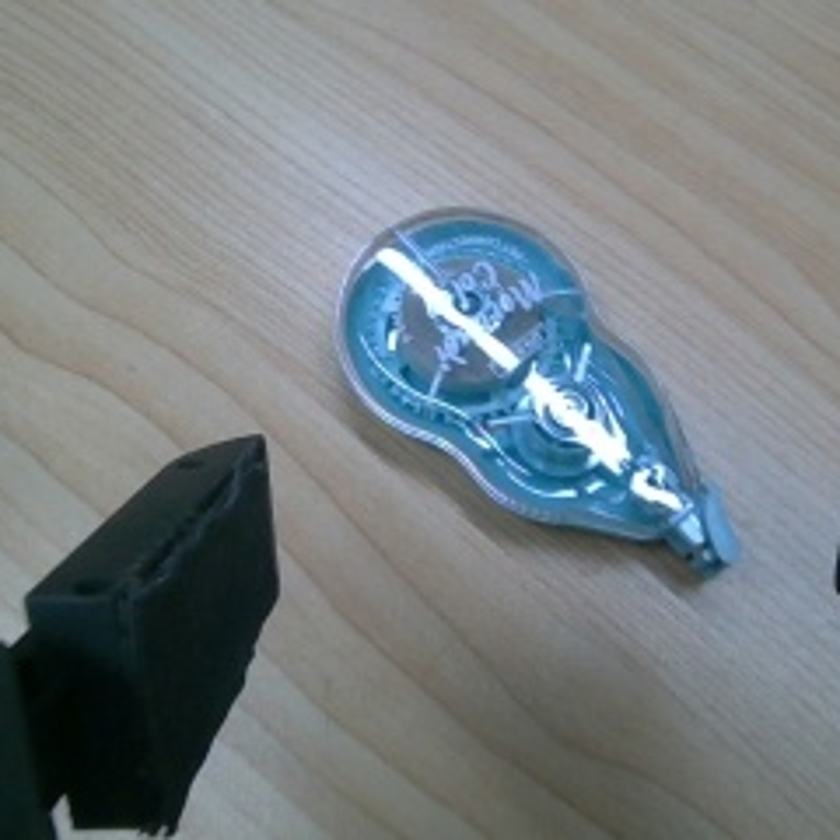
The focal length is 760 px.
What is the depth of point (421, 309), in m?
0.149
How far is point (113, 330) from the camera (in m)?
0.160
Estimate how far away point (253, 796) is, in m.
0.128
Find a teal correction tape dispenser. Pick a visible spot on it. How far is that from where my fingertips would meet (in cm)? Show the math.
Where the fingertips would meet: at (552, 463), depth ≈ 11.2 cm
Teal correction tape dispenser: at (484, 362), depth ≈ 14.6 cm
Forward = object depth - fingertip depth = 14.6 - 11.2 = 3.4 cm
Right of the fingertips ≈ -1.0 cm
Down from the fingertips ≈ -1.7 cm
Straight-line distance = √(forward² + right² + down²) = √(3.4² + (-1.0)² + (-1.7)²) = 3.9 cm
